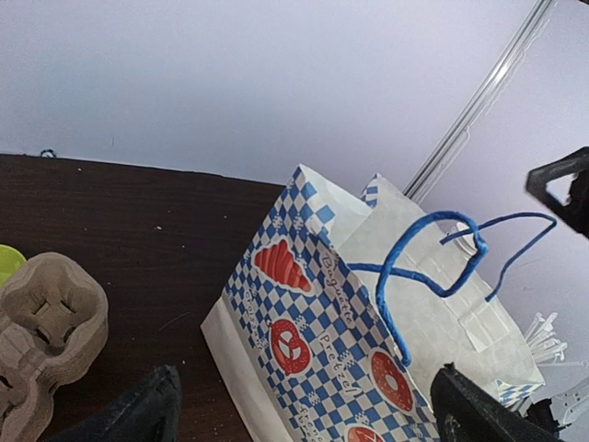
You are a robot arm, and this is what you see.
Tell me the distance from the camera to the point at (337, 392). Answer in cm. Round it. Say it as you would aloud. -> twenty-two centimetres
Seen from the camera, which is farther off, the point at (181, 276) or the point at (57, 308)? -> the point at (181, 276)
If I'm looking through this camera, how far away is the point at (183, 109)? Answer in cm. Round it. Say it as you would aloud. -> fifty-four centimetres
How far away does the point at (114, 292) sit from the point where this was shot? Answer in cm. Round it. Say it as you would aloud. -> thirty-six centimetres
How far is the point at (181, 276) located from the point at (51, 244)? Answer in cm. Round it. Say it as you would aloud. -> twenty-one centimetres
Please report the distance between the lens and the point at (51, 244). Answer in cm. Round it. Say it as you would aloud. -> thirty-five centimetres
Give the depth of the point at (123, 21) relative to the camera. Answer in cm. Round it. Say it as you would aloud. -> thirty-eight centimetres
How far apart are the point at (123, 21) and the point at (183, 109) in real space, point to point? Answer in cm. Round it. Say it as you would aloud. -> twenty-one centimetres
